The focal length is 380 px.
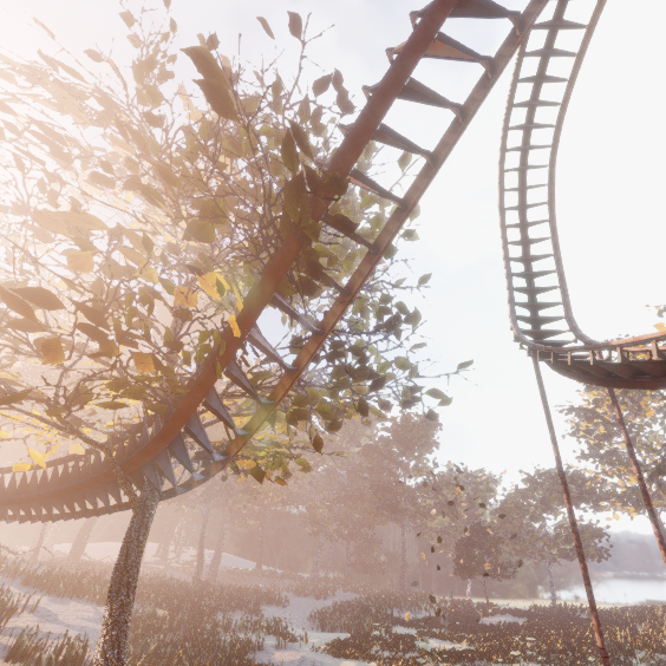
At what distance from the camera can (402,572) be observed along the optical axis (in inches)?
2174

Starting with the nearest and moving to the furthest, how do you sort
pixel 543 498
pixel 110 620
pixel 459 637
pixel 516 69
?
pixel 110 620
pixel 516 69
pixel 459 637
pixel 543 498

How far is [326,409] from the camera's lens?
32.4 feet

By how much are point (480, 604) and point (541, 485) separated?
20614 mm

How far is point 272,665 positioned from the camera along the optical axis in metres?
19.7

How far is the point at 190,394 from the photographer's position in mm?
7853

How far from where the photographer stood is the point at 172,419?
26.8 ft

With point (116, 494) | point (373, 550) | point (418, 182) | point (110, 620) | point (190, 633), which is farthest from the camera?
point (373, 550)

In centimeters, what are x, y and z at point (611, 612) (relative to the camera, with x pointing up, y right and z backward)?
(-3040, 3027, -3918)

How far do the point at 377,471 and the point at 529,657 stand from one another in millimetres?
39113

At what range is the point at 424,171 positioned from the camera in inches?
269

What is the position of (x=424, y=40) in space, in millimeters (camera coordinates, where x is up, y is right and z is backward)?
(4932, 1563, -6477)

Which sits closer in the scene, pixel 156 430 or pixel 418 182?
pixel 418 182

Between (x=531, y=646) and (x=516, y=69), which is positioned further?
(x=531, y=646)

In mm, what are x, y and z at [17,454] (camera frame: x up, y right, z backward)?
(-17800, -45996, -56442)

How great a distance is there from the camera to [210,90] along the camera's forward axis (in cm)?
536

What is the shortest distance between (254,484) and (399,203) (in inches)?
1892

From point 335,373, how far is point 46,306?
22.3ft

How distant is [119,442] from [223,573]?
70278 millimetres

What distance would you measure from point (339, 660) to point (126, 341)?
80.2 feet

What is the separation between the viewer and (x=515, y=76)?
48.6ft

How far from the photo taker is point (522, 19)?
6.72 meters

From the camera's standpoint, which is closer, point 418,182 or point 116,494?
point 418,182
